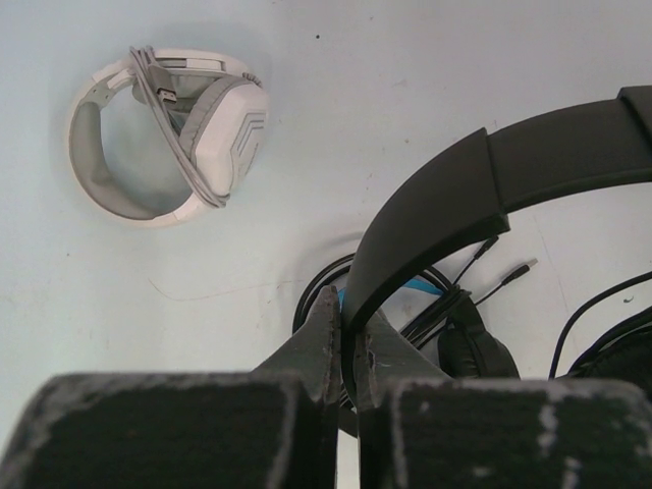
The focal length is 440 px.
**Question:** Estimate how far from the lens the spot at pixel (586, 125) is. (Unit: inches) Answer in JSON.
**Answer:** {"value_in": 2.9}

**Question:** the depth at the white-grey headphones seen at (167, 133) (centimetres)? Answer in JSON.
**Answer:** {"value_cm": 41.5}

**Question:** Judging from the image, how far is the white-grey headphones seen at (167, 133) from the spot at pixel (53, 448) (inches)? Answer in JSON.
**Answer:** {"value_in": 16.5}

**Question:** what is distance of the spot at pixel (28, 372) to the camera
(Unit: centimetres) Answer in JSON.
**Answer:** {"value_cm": 47.0}

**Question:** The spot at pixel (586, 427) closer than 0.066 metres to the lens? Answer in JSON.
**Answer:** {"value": true}

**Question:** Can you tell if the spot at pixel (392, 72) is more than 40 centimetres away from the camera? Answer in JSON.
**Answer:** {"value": true}

